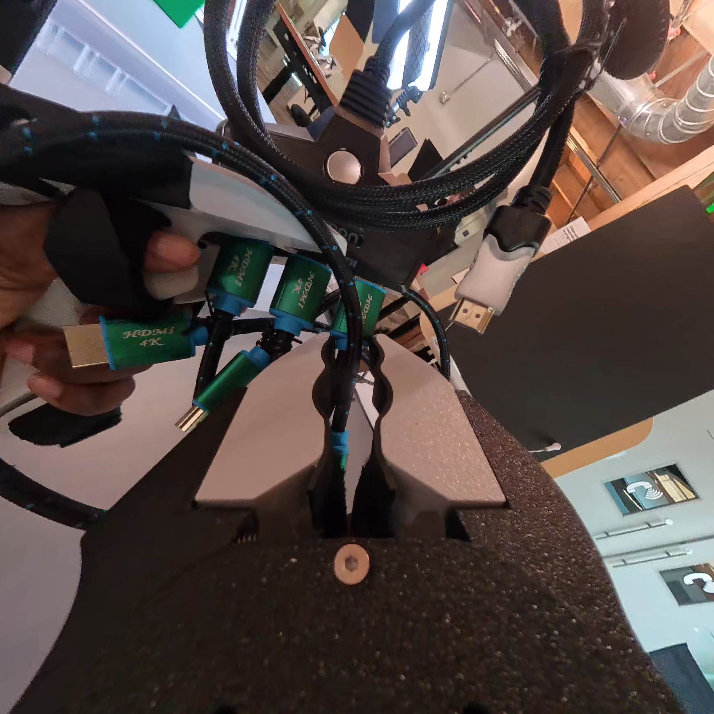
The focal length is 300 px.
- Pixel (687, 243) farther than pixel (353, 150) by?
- 33.6 cm
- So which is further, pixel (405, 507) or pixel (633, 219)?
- pixel (633, 219)
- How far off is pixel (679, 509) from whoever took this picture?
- 352.8 cm
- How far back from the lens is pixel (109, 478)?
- 19.0 cm
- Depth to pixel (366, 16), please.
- 197.7 cm
